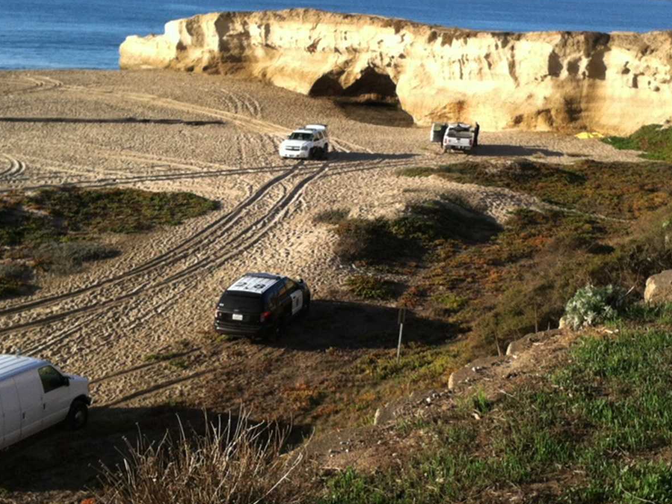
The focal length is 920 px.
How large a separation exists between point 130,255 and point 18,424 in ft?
37.5

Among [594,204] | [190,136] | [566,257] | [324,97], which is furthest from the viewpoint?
[324,97]

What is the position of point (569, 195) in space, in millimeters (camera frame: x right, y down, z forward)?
(8704, -2114, 34073)

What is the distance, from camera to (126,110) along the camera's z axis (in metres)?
48.8

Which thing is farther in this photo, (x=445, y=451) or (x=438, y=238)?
(x=438, y=238)

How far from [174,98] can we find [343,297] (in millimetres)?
32150

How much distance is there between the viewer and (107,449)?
15974mm

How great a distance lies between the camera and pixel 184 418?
679 inches

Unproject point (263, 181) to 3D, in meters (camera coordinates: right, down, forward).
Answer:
(-2.80, -2.72, 35.52)

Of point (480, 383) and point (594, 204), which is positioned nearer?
point (480, 383)

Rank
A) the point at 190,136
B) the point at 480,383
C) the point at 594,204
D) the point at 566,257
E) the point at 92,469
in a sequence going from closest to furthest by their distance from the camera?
1. the point at 480,383
2. the point at 92,469
3. the point at 566,257
4. the point at 594,204
5. the point at 190,136

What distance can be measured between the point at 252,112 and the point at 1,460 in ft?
121

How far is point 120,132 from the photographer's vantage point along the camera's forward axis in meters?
43.4

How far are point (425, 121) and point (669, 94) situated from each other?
44.7 feet

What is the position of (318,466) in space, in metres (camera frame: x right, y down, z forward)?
(-0.16, 2.08, 9.02)

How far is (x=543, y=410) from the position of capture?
365 inches

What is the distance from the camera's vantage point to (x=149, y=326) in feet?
72.1

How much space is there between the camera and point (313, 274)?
997 inches

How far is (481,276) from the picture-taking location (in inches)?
993

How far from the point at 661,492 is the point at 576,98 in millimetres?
42977

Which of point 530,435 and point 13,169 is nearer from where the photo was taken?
point 530,435

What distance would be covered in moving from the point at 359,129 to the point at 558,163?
42.1 ft

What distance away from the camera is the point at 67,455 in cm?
1569
